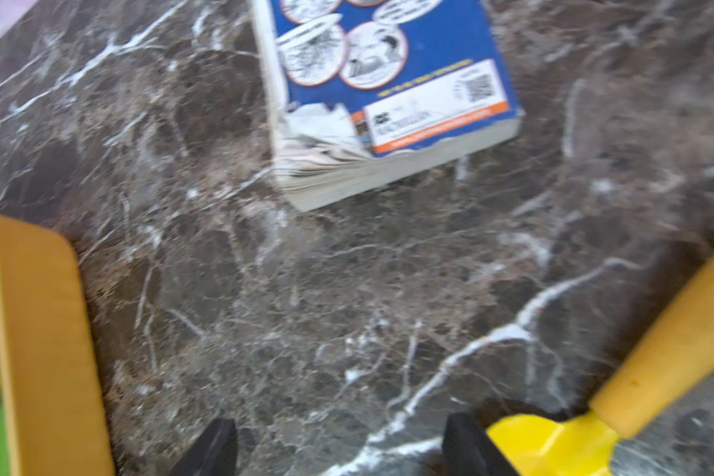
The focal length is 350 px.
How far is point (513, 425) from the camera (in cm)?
16.7
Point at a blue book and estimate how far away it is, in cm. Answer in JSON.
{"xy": [388, 86], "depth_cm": 19.2}
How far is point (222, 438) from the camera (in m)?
0.08
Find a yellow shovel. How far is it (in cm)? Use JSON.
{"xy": [559, 465], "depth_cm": 16.1}
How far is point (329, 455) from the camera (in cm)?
19.9
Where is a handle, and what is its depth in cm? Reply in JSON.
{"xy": [671, 360], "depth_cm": 14.4}
